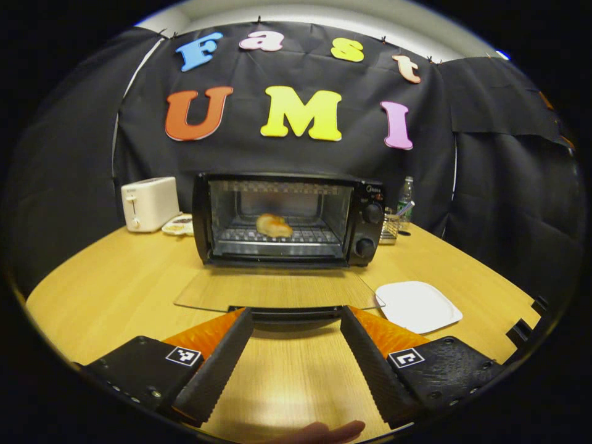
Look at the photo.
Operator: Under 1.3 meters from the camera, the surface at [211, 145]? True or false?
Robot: true
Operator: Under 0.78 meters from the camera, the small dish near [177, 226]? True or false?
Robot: true
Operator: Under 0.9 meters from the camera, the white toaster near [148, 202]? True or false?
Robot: true
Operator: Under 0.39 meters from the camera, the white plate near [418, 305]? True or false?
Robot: true
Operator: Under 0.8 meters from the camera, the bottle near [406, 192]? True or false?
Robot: true
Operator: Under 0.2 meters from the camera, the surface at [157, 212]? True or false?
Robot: false
